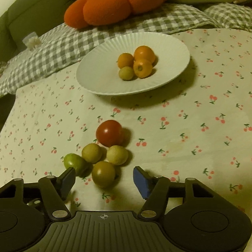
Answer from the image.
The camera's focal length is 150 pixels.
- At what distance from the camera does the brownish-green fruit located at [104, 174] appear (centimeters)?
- ~16.2 cm.
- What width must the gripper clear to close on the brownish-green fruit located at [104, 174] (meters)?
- ~0.029 m.
